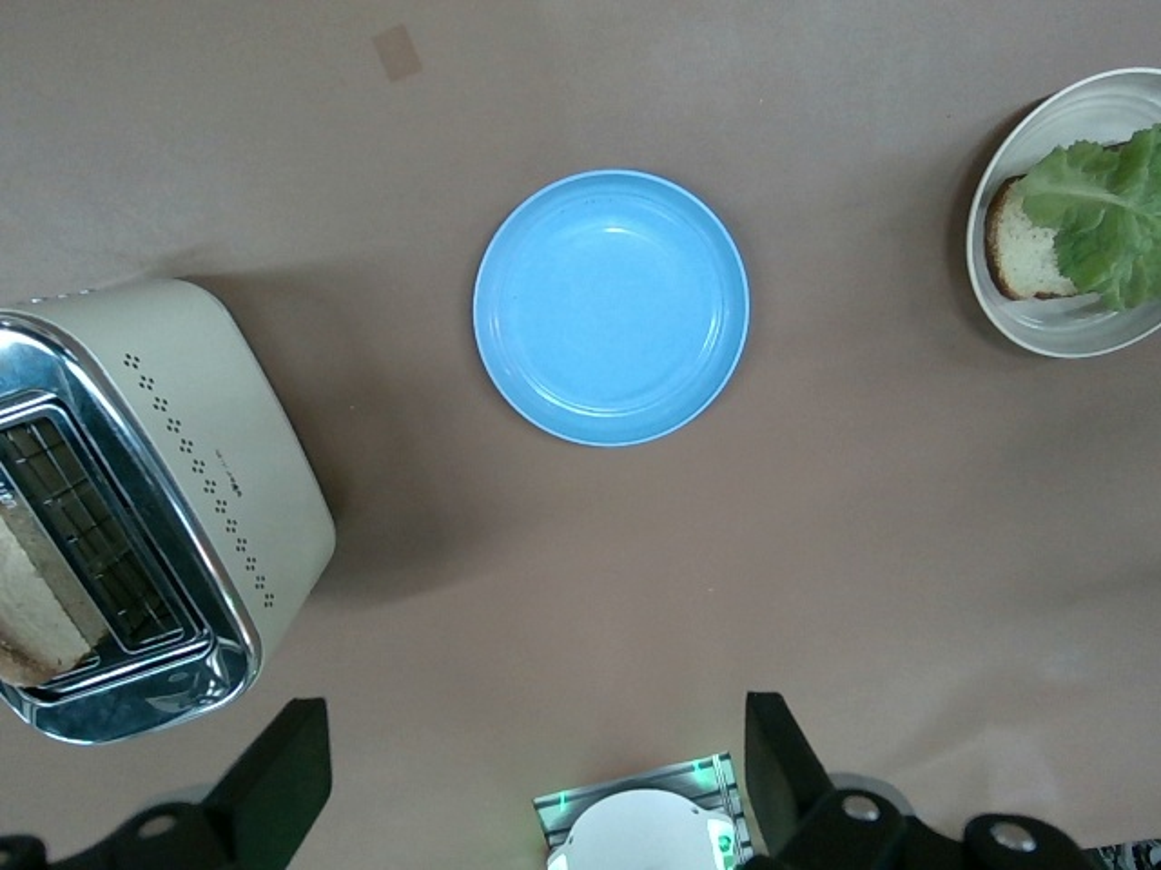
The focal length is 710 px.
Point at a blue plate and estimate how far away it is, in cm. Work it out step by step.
Position in the image: (610, 281)
Edge pixels: (474, 308), (748, 308)
Size in the image = 748 - 474 = 274 px
Real size ≈ 19.8 cm
Distance from the camera = focal length × real size / size in the image = 710 × 19.8 / 274 = 51.3 cm
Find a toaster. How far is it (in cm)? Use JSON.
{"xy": [155, 470], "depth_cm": 36.6}
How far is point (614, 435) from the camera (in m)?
0.54
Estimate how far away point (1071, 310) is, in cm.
53.9
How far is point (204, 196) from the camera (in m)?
0.48
